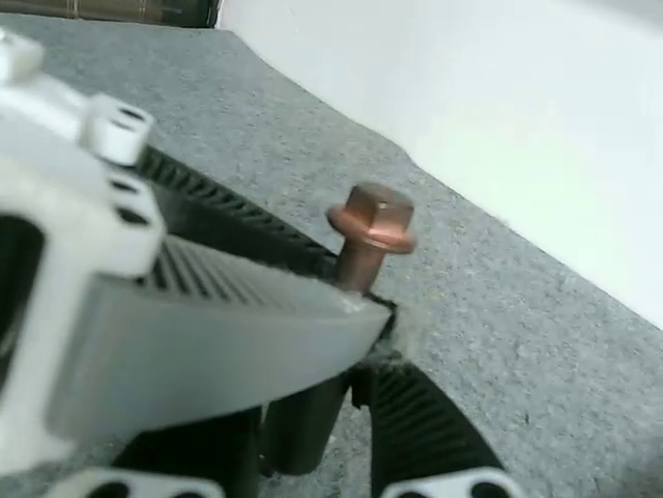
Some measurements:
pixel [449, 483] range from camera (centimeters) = 7.3
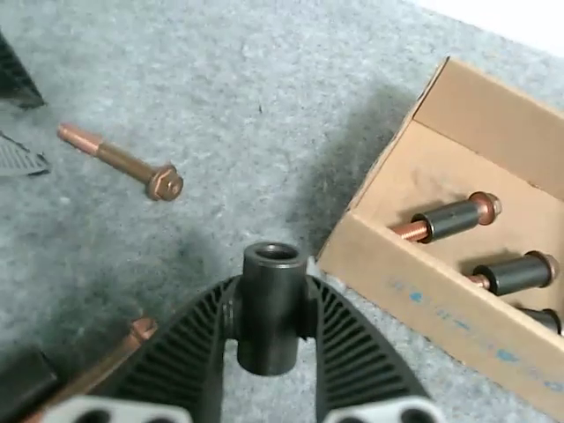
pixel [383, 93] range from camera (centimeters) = 29.1
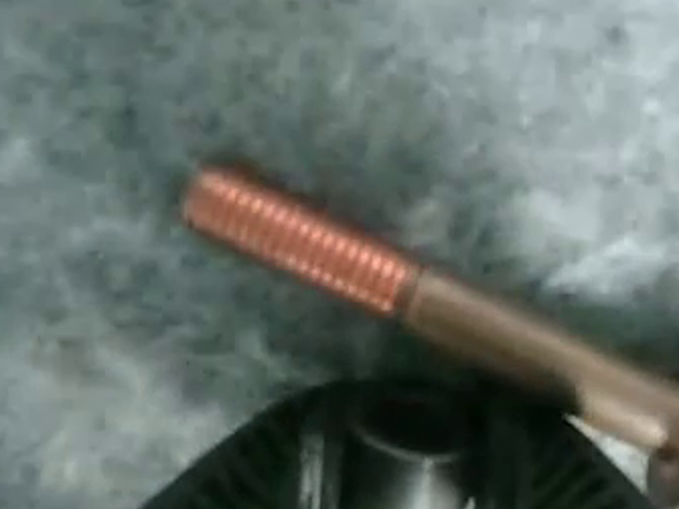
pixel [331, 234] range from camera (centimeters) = 10.6
